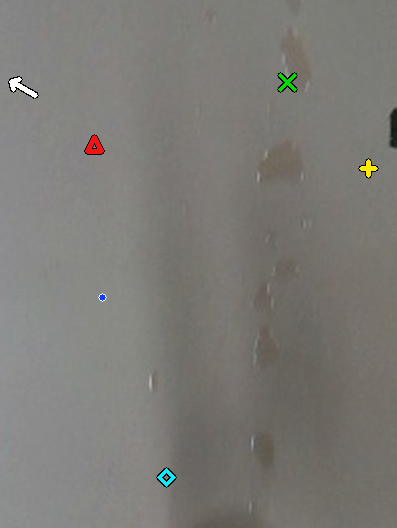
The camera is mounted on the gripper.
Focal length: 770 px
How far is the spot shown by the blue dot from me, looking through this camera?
54.3 cm.

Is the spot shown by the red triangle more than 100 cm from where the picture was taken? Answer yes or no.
No.

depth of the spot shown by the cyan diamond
54.3 cm.

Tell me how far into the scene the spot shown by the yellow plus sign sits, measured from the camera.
60.4 cm.

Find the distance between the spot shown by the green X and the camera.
59.4 cm.

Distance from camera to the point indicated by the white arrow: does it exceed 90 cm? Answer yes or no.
No.

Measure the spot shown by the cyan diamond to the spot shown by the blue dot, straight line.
13.6 cm.

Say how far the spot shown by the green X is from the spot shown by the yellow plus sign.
8.8 cm.

